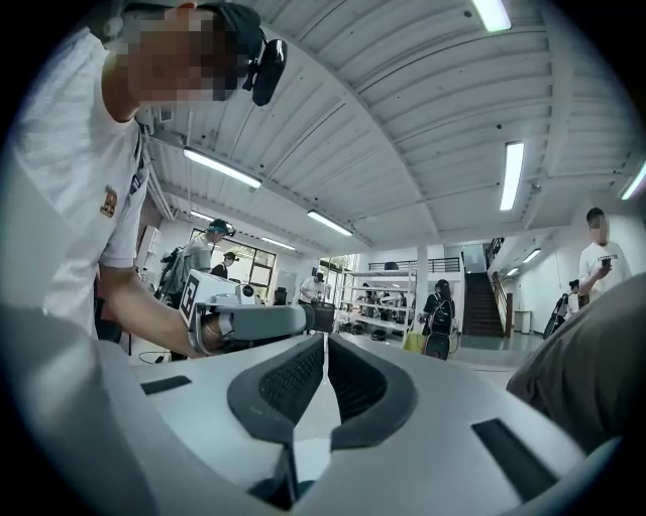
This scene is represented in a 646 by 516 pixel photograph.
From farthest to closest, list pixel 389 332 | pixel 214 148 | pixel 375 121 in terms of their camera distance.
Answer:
pixel 389 332 > pixel 214 148 > pixel 375 121

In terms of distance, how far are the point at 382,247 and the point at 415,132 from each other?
11.018 ft

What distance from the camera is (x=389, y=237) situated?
4.072 metres

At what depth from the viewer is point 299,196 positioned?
2.921 metres

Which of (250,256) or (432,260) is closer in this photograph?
(250,256)

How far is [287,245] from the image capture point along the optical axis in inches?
202.93

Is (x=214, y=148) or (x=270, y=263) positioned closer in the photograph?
(x=214, y=148)

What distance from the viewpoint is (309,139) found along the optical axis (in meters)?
1.683

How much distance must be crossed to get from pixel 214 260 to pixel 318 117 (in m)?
5.671

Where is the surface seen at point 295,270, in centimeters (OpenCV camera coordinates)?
(-120.3, 50.2, 612.6)

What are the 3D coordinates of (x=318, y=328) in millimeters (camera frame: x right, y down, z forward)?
(-129, 1431, 2958)

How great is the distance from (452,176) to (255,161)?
303.4cm

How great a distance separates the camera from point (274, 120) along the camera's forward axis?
1.415 m

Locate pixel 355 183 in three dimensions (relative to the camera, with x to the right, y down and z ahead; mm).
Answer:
(521, -1253, 2383)

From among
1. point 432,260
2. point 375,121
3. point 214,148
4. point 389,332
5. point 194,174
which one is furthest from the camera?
point 432,260

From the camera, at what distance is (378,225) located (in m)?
3.551

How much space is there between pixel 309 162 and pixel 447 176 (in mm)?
2090

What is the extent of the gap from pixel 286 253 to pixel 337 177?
13.919ft

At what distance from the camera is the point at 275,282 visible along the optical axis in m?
5.814

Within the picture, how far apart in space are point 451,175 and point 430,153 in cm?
55.2

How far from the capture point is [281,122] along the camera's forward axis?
4.738 feet

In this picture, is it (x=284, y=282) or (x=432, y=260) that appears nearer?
(x=284, y=282)

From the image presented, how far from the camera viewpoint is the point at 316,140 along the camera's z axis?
5.547 feet
